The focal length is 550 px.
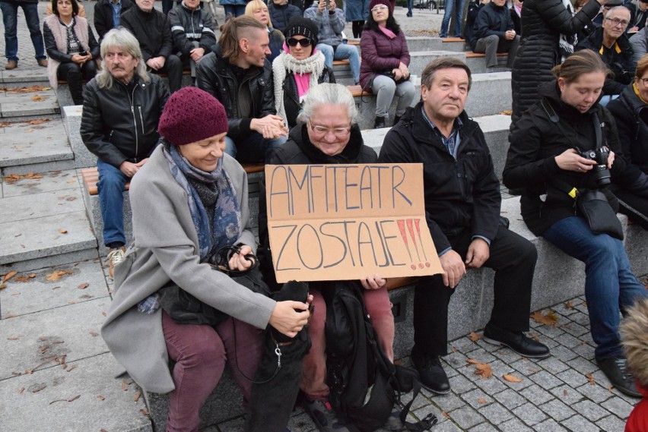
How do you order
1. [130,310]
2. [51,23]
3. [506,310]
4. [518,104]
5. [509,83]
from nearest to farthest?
[130,310]
[506,310]
[518,104]
[51,23]
[509,83]

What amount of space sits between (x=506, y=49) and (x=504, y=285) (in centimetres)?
837

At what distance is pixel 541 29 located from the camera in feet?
18.2

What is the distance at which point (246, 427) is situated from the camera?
261 centimetres

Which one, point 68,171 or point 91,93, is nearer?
point 91,93

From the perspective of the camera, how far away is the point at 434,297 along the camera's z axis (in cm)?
325

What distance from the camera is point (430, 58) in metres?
9.79

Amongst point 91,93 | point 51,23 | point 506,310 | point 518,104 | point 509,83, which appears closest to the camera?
point 506,310

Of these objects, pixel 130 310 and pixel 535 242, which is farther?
pixel 535 242

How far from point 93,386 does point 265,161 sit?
2267 millimetres

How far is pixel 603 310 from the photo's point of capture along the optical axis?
3406mm

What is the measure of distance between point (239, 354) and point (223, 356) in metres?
0.08

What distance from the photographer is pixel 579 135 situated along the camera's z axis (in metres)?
3.72

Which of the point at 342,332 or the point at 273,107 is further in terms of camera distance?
the point at 273,107

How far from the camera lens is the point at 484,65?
10.6 metres

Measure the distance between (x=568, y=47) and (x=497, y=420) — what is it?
4.19m

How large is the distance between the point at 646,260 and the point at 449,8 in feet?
32.8

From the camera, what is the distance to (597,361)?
3455mm

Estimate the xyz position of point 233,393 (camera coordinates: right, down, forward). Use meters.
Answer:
(-0.47, 0.93, 2.90)

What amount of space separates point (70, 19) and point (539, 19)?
5.56m

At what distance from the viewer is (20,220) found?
4703mm

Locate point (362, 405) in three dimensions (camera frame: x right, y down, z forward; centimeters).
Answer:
(19, 94, 273)

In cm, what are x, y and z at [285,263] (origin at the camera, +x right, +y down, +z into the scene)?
(-19, 24, 277)
